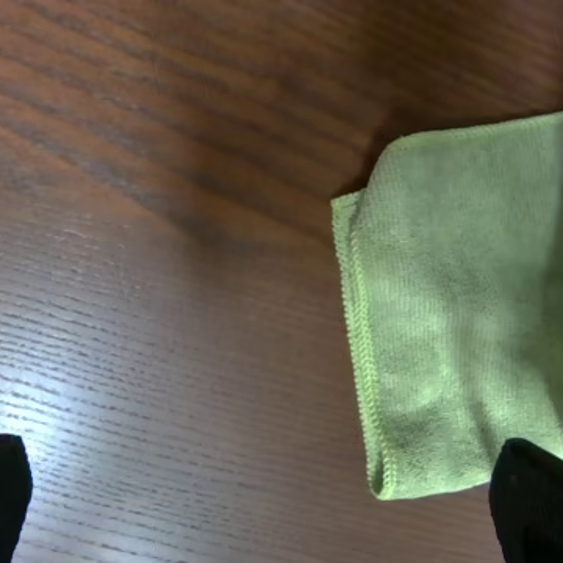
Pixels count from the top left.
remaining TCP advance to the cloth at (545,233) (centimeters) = 13.4
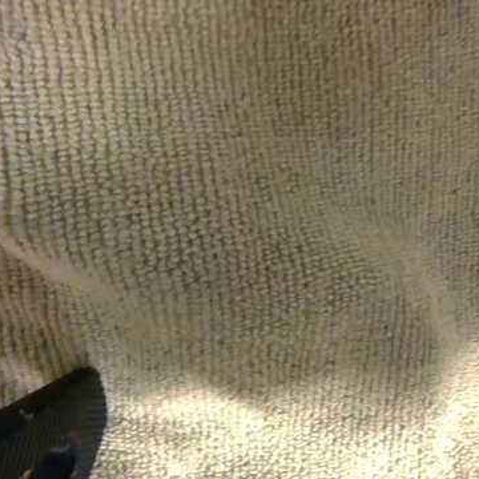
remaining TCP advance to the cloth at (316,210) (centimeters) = 1.9
